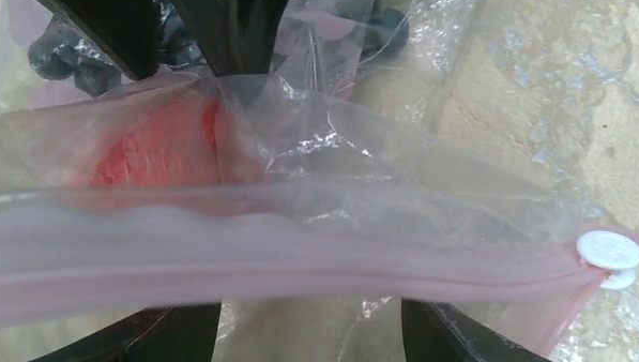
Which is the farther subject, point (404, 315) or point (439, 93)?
point (439, 93)

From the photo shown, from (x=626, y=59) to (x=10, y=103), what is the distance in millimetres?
279

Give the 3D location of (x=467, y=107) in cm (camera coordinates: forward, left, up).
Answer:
(19.3, -6.2, 3.0)

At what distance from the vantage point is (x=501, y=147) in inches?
7.26

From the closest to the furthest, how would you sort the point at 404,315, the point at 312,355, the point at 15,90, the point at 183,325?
the point at 183,325 < the point at 404,315 < the point at 312,355 < the point at 15,90

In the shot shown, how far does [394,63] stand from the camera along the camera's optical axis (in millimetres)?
205

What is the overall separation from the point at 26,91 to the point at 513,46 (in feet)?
0.74

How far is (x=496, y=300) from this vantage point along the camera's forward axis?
0.519 feet

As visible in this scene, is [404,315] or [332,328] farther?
[332,328]

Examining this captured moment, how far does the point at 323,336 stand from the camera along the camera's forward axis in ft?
0.55

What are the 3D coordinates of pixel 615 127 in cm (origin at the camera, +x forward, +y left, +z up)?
(18.1, -11.8, 2.1)

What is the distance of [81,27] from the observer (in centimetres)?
13.0

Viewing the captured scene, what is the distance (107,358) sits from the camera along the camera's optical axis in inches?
3.17

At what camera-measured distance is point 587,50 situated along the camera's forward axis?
196 mm

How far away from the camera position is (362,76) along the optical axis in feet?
0.67

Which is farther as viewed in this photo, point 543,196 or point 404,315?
point 543,196

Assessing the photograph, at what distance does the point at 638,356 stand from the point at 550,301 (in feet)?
0.11

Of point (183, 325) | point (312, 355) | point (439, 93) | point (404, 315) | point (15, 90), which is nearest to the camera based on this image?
point (183, 325)

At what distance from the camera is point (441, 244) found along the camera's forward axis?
0.17m

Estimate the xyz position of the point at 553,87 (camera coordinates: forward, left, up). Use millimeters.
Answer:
(191, -98, 39)

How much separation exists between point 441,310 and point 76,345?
0.260 ft

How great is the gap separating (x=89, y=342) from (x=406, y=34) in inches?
6.83
